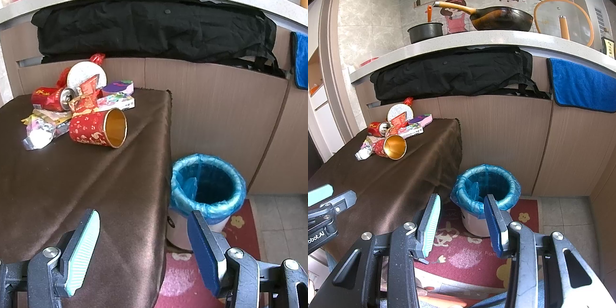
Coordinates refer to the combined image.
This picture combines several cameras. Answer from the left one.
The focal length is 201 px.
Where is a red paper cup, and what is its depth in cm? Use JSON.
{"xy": [97, 132], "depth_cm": 29.3}
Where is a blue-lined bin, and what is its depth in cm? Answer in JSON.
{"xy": [207, 185], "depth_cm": 67.3}
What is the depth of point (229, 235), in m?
0.708
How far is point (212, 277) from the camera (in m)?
0.069
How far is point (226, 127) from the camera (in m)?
0.584
